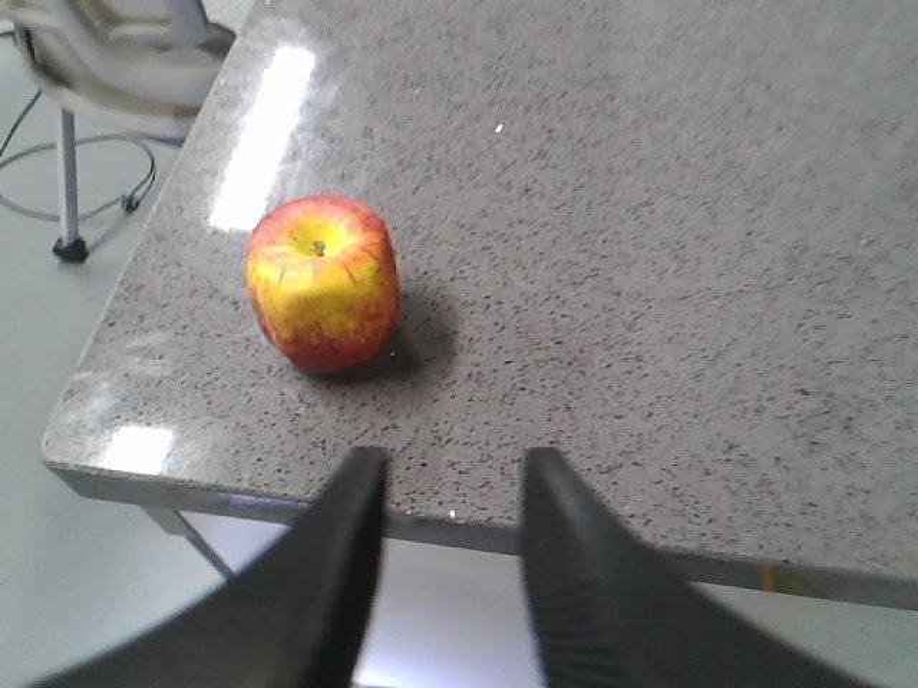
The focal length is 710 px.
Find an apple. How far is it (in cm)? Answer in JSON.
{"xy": [323, 278], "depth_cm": 29.5}
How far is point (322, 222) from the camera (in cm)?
31.3
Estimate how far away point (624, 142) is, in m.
0.45
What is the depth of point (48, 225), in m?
1.47
